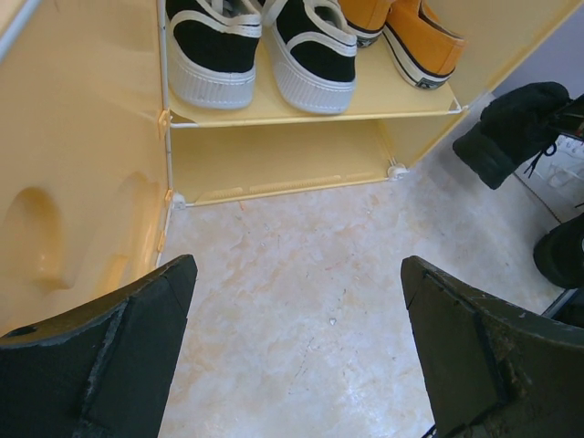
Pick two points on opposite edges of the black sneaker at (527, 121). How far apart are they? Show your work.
Physical size ≈ 16.1 cm
Endpoints: (476, 173), (562, 86)
Apparent size = √((562 − 476)² + (173 − 86)²) = 122 px
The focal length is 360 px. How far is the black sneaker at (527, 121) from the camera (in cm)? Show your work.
Distance from the camera = focal length × physical size / apparent size = 360 × 16.1 / 122 = 47.5 cm
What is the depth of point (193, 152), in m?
0.48
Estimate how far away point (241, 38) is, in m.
0.28
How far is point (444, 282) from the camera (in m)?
0.11
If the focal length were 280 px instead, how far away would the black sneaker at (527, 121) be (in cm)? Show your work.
Distance from the camera = focal length × physical size / apparent size = 280 × 16.1 / 122 = 37.0 cm
